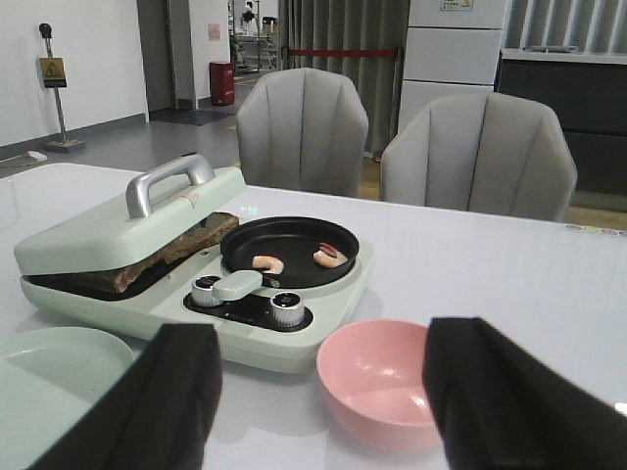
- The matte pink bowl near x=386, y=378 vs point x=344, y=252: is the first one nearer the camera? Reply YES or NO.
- YES
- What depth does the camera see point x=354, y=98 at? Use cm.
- 177.7 cm
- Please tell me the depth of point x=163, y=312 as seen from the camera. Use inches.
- 18.4 in
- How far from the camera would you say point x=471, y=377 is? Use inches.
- 3.5 in
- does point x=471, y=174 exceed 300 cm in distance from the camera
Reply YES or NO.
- NO
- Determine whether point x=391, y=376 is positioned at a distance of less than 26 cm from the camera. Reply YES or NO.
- NO
